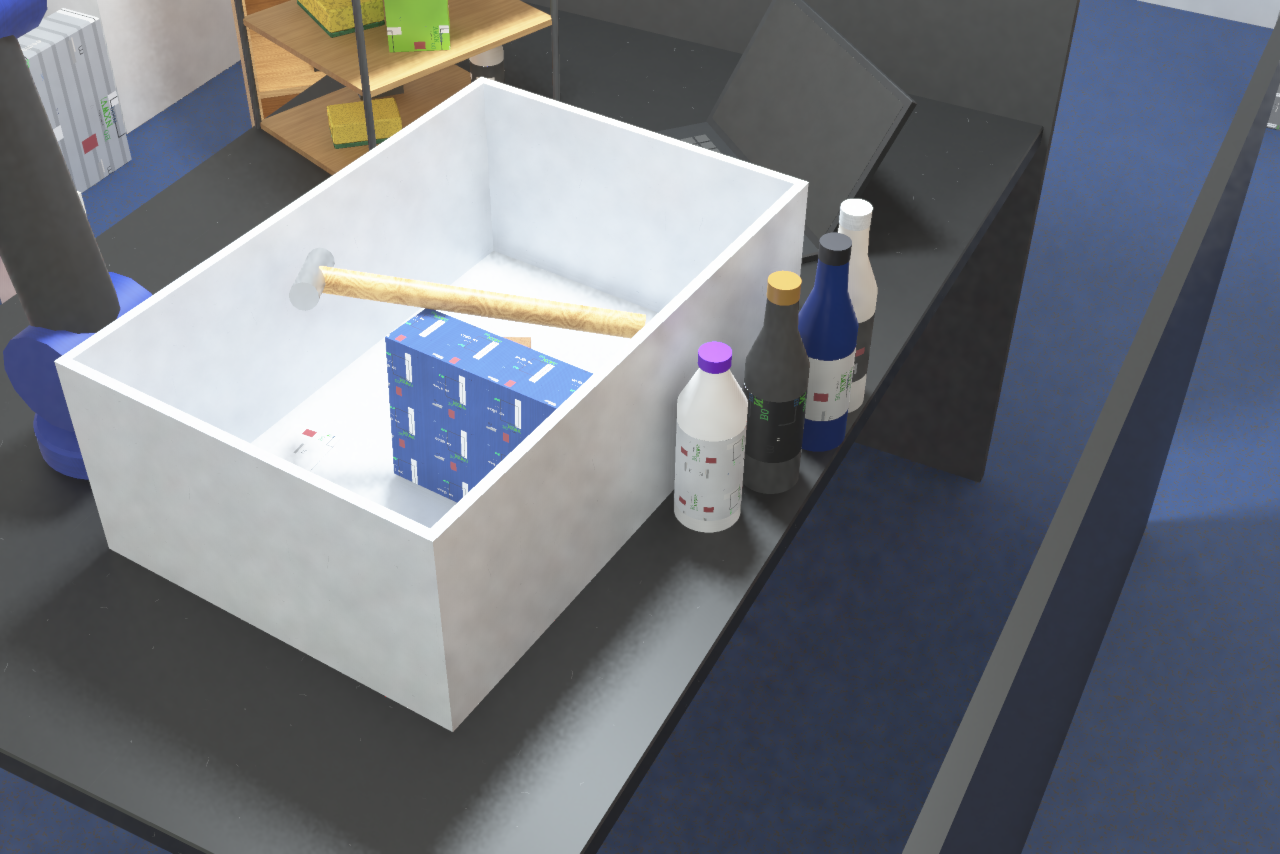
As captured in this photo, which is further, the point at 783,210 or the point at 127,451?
the point at 783,210

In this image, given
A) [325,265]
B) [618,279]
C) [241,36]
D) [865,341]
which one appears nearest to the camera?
[325,265]

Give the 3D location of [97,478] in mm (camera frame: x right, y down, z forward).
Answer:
(-482, 46, 1392)

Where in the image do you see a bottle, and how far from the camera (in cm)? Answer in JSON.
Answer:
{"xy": [829, 345], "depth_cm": 148.6}

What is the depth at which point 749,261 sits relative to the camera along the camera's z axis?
1487 mm

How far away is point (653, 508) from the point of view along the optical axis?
1500 mm

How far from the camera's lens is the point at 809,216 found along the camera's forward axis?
1850 mm

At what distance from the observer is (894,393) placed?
2.459 metres

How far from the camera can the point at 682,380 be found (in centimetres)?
145.0

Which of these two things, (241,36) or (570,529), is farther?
(241,36)

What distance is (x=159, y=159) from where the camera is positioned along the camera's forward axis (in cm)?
321.5

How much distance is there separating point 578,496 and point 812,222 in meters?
0.635

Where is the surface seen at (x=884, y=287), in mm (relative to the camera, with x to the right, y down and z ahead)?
(279, -159, 1791)

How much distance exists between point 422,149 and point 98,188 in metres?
1.722

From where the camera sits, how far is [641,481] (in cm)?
145.1

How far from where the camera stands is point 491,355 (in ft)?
4.650

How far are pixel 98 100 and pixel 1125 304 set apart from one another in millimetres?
2001

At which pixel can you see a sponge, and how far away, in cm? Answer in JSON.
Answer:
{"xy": [353, 122], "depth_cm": 198.5}

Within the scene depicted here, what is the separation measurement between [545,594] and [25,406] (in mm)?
630
